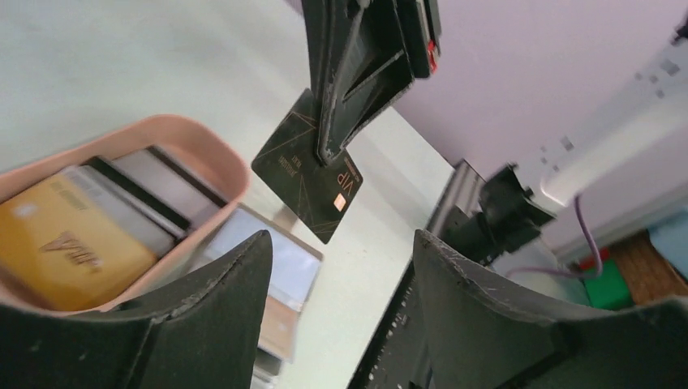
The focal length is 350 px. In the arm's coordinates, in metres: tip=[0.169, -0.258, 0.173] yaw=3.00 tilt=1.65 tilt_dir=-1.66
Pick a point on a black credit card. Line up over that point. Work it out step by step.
Black credit card: at (316, 190)
Where the gripper would land: (208, 359)
Error right in the picture ≈ 0.001 m
Error up in the picture ≈ 0.055 m
Picture right, in the arm's axes = (cos(yaw), sin(yaw)) = (cos(3.00), sin(3.00)) = (-0.990, 0.141)
Picture up, in the arm's axes = (-sin(yaw), cos(yaw)) = (-0.141, -0.990)
Move = error right × picture right + error up × picture up = 0.001 × (-0.990, 0.141) + 0.055 × (-0.141, -0.990) = (-0.009, -0.054) m
New position = tip + move = (0.169, -0.258) + (-0.009, -0.054) = (0.160, -0.312) m
Distance to move = √((-0.009)² + (-0.054)²) = 0.055 m
Lined up to begin with (within 0.02 m)? 0.055 ≥ 0.02, so no
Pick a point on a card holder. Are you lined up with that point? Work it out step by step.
Card holder: at (170, 131)
Where the gripper would land: (208, 359)
Error right in the picture ≈ -0.093 m
Error up in the picture ≈ 0.173 m
Picture right, in the arm's axes = (cos(yaw), sin(yaw)) = (cos(3.00), sin(3.00)) = (-0.990, 0.141)
Picture up, in the arm's axes = (-sin(yaw), cos(yaw)) = (-0.141, -0.990)
Move = error right × picture right + error up × picture up = -0.093 × (-0.990, 0.141) + 0.173 × (-0.141, -0.990) = (0.068, -0.184) m
New position = tip + move = (0.169, -0.258) + (0.068, -0.184) = (0.237, -0.442) m
Distance to move = √(0.068² + (-0.184)²) = 0.196 m
Lined up (within 0.02 m)? 0.196 ≥ 0.02, so no
